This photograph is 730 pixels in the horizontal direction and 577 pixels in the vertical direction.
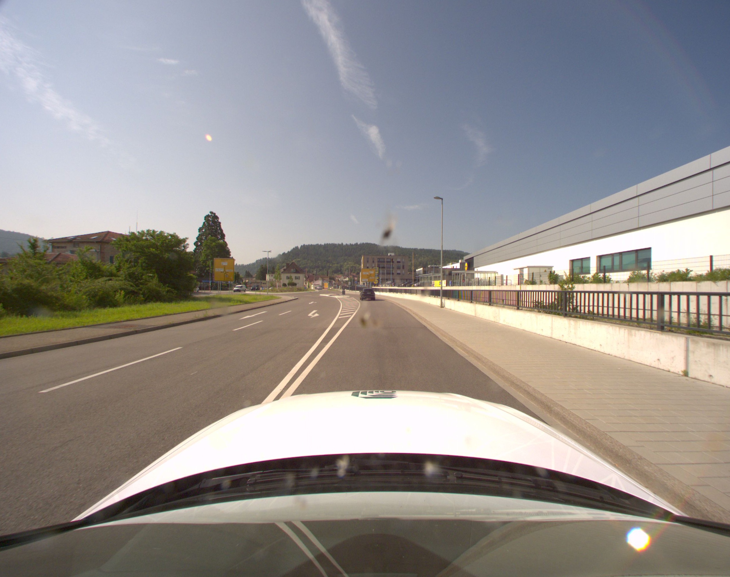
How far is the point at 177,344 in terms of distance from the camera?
7790 mm

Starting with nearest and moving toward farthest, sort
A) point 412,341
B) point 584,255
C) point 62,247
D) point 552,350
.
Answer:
point 552,350, point 412,341, point 584,255, point 62,247

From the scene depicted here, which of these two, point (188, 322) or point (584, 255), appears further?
point (584, 255)

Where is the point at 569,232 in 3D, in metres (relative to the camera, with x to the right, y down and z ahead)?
(18.93, -5.15, 25.91)

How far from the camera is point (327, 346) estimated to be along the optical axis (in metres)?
7.24

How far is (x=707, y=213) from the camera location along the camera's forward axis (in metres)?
14.9

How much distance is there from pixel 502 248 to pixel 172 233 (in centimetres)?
4181

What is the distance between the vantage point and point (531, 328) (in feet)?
28.4

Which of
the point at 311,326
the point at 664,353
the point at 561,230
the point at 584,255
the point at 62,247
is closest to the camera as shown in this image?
the point at 664,353

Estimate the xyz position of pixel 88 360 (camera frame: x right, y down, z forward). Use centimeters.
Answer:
(-632, 163, 613)

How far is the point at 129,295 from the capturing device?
19.4 meters

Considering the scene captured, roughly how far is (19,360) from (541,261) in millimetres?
37258

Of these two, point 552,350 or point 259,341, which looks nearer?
point 552,350

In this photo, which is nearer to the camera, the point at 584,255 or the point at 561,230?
the point at 584,255

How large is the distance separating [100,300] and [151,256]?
8.10 metres

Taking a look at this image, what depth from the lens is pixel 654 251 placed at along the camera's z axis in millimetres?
17884

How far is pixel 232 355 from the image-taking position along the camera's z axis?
632 centimetres

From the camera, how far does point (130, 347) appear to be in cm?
752

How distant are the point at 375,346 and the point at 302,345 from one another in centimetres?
197

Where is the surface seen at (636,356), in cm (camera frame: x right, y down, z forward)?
(501, 129, 513)

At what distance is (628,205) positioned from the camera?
64.3ft

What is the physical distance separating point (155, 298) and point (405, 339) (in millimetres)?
22678

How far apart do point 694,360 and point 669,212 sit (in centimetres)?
1915
